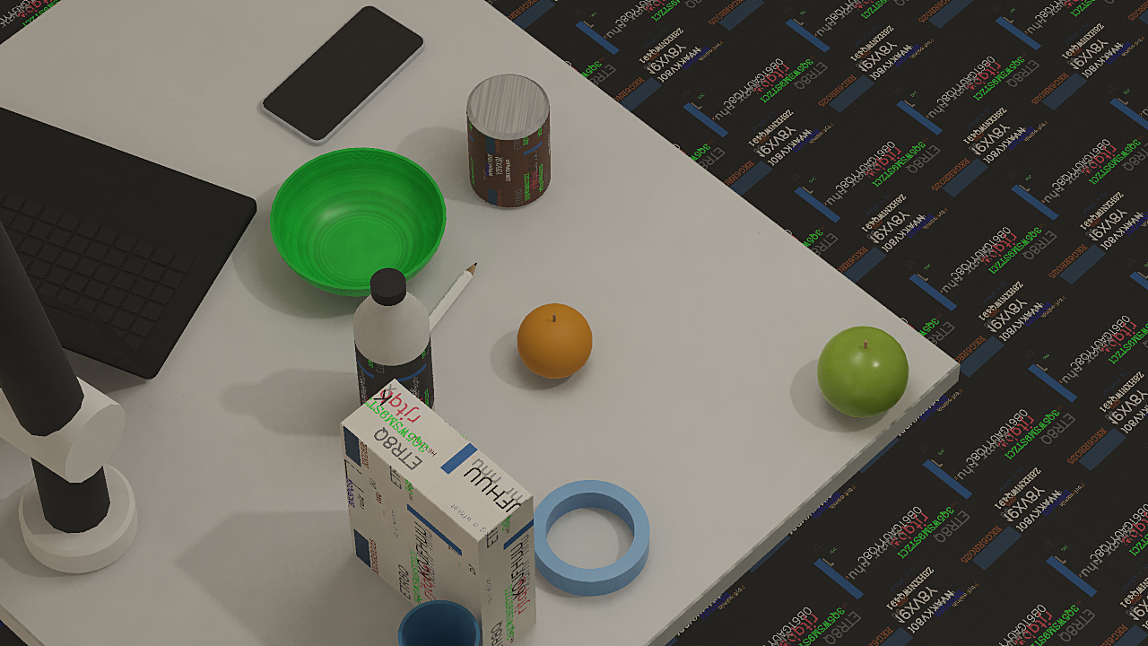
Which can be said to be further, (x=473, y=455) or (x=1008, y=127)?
(x=1008, y=127)

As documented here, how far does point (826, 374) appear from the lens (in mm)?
3243

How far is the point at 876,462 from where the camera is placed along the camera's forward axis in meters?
4.21

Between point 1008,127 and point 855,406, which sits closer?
point 855,406

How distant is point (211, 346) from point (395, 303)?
26.0 cm

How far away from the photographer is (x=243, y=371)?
3.31 m

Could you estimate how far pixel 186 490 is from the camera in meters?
3.24

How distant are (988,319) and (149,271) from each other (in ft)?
4.22

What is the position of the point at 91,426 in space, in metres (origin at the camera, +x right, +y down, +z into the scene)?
(-0.392, 0.084, 3.049)

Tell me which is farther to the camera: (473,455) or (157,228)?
(157,228)

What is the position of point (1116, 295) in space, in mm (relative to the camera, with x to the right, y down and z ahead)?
(626, -32, 4338)

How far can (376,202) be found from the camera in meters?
3.40

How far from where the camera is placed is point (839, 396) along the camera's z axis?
3239mm

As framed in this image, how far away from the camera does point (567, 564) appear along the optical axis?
10.400ft

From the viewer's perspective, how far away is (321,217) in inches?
133.74

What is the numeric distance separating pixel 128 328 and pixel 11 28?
4.375 feet

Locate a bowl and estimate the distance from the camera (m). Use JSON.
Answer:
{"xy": [357, 219], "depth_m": 3.402}

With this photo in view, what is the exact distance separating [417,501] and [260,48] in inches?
26.13
